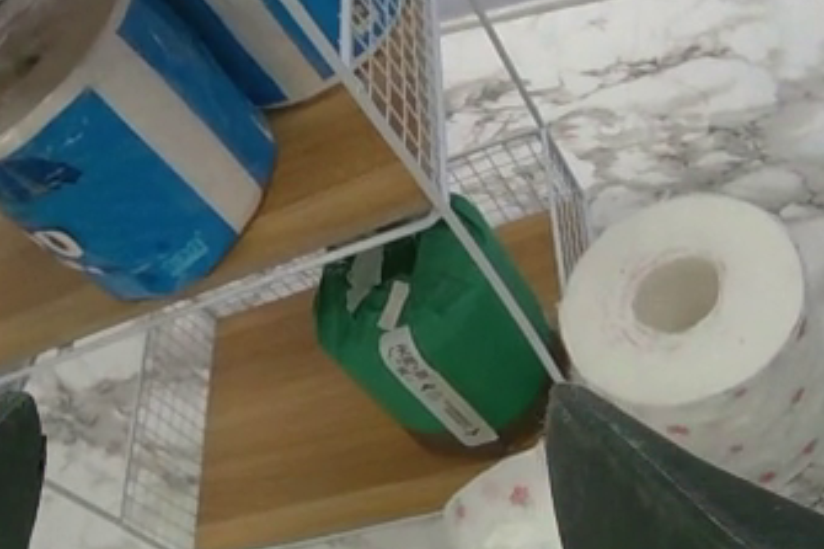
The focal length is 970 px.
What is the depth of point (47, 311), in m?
0.46
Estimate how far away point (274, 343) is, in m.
0.71
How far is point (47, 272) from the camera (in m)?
0.47
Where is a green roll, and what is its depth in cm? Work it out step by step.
Pixel: (412, 318)
Edges: (370, 393), (500, 300)
Size in the image = √((500 − 370)² + (393 − 300)²) = 160 px
True size ≈ 8.8 cm
Depth = focal length × true size ÷ size in the image = 970 × 8.8 ÷ 160 = 53.4 cm
